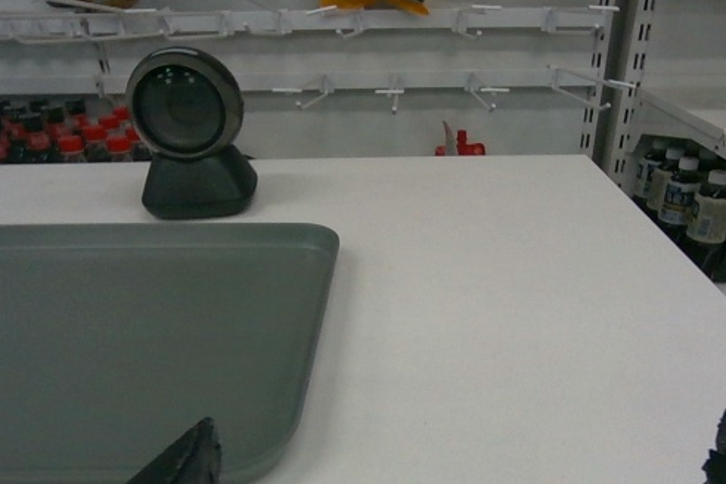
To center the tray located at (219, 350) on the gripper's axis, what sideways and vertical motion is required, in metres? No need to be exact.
0.13 metres left, 0.13 metres down
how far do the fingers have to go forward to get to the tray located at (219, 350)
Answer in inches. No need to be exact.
about 8 inches
